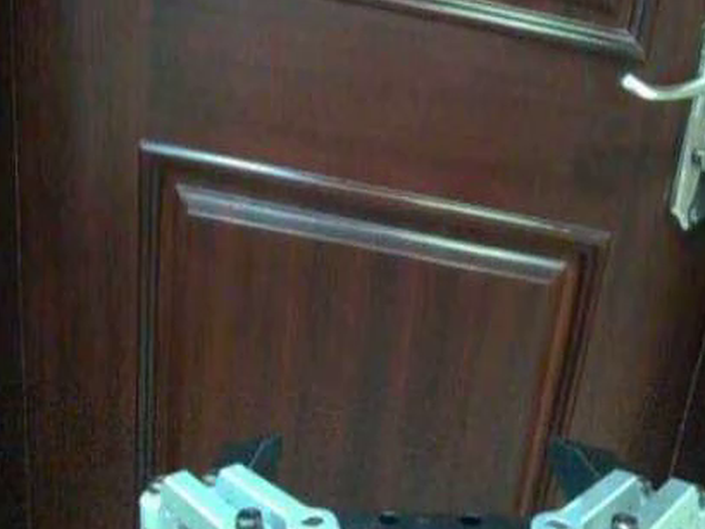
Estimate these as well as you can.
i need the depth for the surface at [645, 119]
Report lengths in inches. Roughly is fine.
~20 inches
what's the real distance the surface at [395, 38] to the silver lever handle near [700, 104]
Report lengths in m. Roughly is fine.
~0.28 meters
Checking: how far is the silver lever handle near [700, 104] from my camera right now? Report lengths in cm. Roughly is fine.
~49 centimeters
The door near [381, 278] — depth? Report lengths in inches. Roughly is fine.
~22 inches
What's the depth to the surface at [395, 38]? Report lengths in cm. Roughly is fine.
~50 centimeters
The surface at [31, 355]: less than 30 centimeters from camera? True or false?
False
